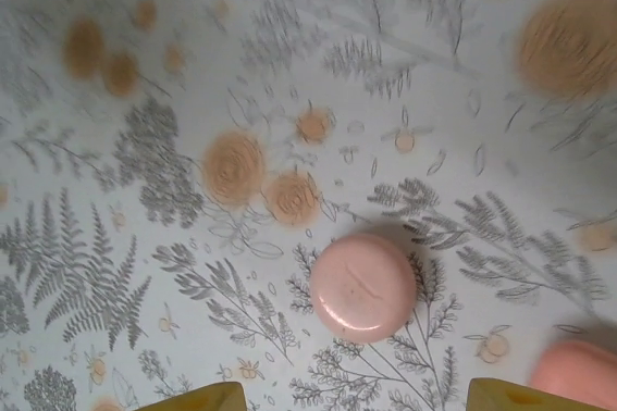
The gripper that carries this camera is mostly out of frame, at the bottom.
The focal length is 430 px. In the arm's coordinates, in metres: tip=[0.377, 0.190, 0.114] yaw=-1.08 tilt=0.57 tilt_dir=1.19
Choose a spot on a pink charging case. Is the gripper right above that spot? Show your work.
Pink charging case: pixel (577, 371)
Spot straight below the gripper: (443, 312)
Gap right in the picture ≈ 0.052 m
Gap up in the picture ≈ -0.015 m
Picture right, in the arm's axes = (cos(yaw), sin(yaw)) = (cos(-1.08), sin(-1.08)) = (0.471, -0.882)
Picture up, in the arm's axes = (-sin(yaw), cos(yaw)) = (0.882, 0.471)
Move = gap right * picture right + gap up * picture up = 0.052 * (0.471, -0.882) + (-0.015) * (0.882, 0.471) = (0.011, -0.053) m
Target = tip + move = (0.377, 0.190) + (0.011, -0.053) = (0.388, 0.137) m
Length of the move = sqrt(0.011^2 + (-0.053)^2) = 0.054 m
Lined up (within 0.02 m)? 0.054 >= 0.02, so no
